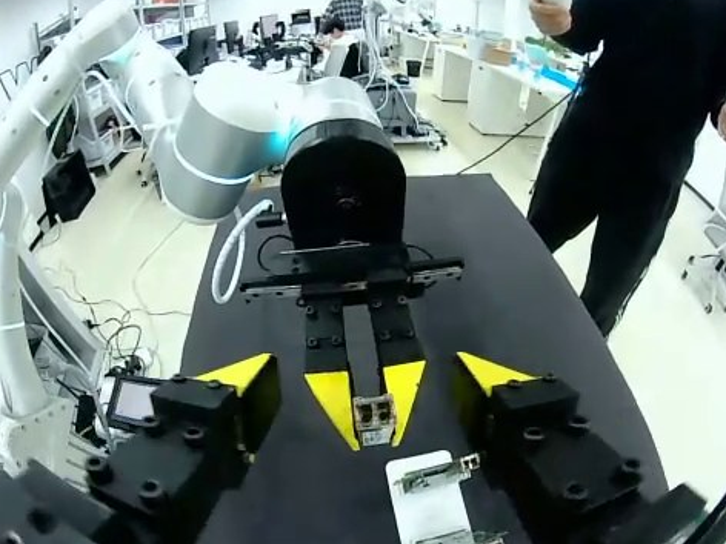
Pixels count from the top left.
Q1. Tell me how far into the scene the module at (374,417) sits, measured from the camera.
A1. 0.11 m

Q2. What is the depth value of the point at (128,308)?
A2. 1.43 m

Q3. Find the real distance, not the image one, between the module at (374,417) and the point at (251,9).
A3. 6.29 m

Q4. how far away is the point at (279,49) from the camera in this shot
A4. 1.86 m

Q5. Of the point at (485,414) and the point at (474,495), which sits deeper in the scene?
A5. The point at (474,495)

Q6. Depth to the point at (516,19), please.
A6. 4.37 m

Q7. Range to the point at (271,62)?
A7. 1.98 m

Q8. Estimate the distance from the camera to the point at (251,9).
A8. 4.00 m

